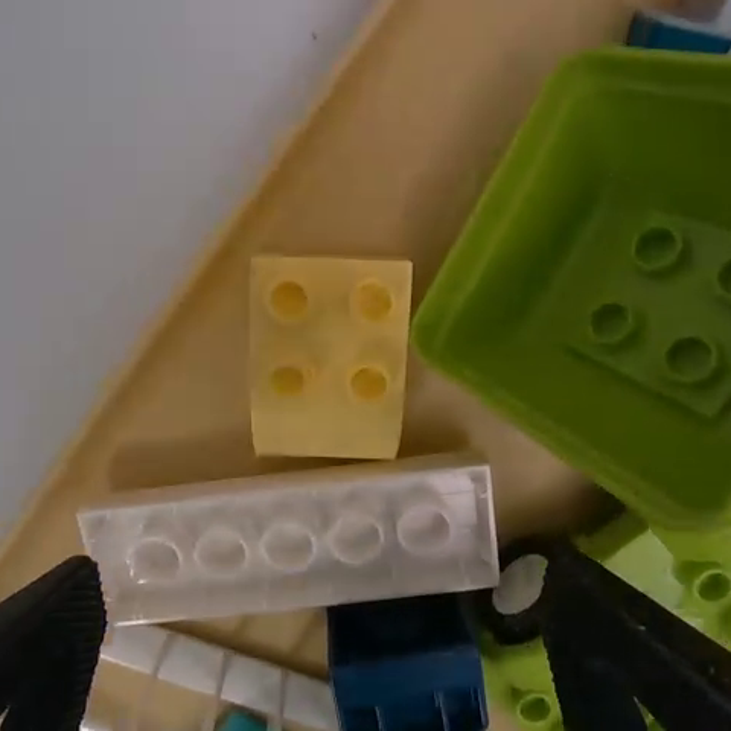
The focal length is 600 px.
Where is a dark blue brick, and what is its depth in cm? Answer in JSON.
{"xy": [407, 670], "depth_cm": 12.9}
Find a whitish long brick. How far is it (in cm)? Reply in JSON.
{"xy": [290, 545], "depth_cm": 14.1}
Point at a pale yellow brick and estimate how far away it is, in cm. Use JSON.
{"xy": [331, 358], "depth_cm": 13.1}
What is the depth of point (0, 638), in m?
0.07
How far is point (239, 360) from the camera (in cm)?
14.8
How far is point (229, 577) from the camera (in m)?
0.14
